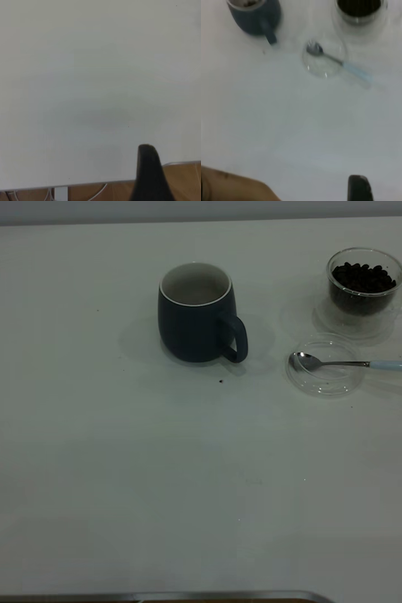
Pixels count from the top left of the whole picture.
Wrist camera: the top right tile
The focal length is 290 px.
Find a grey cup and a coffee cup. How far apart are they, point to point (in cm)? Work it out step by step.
Grey cup: pixel (256, 13), depth ≈ 50.0 cm
Coffee cup: pixel (359, 10), depth ≈ 50.1 cm
Offset in the image plane ≈ 17.6 cm
Depth offset = 50.1 - 50.0 = 0.1 cm
Distance = √(offset in the image plane² + depth offset²) = √(17.6² + 0.1²) = 17.6 cm
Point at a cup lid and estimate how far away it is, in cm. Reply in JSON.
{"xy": [323, 58], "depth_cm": 56.1}
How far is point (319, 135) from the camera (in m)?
0.528
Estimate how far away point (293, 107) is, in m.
0.546
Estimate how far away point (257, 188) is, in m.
0.518
